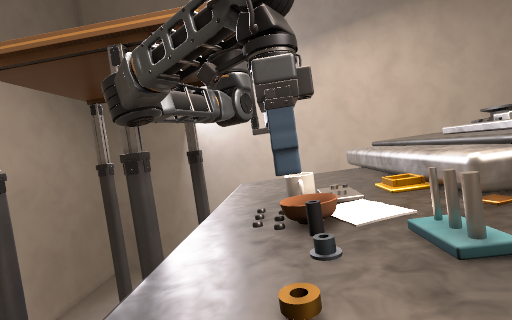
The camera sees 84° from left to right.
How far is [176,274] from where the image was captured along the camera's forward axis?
1.440 feet

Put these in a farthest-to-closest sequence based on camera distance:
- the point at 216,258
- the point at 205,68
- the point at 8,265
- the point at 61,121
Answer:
the point at 61,121
the point at 8,265
the point at 216,258
the point at 205,68

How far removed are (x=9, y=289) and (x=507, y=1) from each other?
3.614 metres

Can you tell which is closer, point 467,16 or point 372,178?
point 372,178

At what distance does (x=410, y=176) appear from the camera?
0.864m

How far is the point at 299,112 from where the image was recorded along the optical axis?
2564mm

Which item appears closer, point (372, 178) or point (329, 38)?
point (372, 178)

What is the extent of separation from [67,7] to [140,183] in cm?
274.1

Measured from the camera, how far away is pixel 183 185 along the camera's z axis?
267.7 centimetres

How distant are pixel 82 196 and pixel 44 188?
1.271ft

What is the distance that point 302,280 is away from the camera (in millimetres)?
360

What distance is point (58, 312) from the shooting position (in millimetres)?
2006

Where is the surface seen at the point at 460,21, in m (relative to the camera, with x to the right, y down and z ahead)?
(1.739, -1.178, 2.425)

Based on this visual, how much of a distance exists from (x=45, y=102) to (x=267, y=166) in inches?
71.88

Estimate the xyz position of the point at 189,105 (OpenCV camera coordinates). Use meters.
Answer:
(-0.168, -0.137, 0.719)

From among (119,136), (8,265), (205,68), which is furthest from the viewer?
(119,136)

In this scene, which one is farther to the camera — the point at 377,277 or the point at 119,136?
the point at 119,136

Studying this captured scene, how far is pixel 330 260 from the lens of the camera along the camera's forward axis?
407mm

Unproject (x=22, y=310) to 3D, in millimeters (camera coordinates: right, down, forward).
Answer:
(-631, 407, 771)

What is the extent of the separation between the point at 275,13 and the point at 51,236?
2364mm

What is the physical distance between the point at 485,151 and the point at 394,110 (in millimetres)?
2042

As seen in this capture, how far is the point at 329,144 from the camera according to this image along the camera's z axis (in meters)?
2.555

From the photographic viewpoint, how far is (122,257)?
125.8 centimetres
